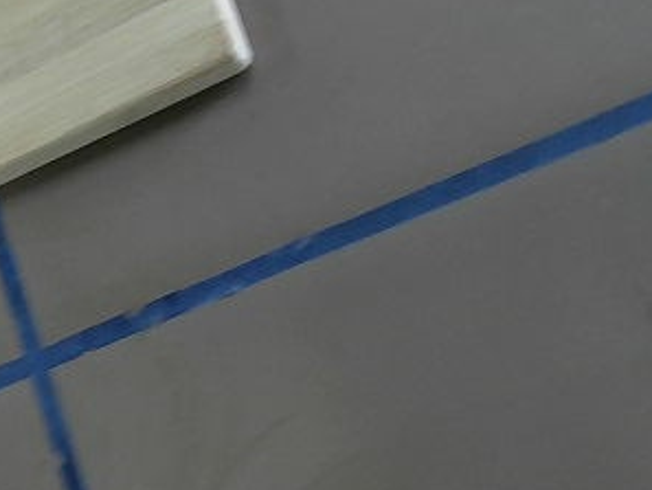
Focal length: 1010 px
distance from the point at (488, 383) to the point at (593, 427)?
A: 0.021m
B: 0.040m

B

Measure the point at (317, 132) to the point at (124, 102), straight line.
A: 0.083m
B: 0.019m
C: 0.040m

A

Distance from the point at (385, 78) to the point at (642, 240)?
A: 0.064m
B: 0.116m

B

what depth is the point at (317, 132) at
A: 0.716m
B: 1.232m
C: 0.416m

C

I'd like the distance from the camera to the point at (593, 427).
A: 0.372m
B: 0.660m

A

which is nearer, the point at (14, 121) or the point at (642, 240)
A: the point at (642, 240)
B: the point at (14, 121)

A

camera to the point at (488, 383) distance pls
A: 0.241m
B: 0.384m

B

